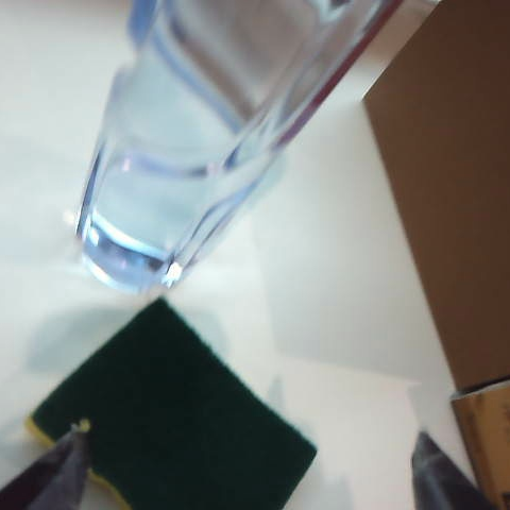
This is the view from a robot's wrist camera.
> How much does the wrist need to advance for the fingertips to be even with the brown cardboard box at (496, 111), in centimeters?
22.2 cm more.
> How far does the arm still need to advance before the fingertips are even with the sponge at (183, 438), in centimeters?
7.1 cm more.
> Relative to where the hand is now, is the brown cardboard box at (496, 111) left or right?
Right, that's it.
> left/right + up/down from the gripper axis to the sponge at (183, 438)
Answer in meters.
Shift 0.037 m left and 0.081 m down.
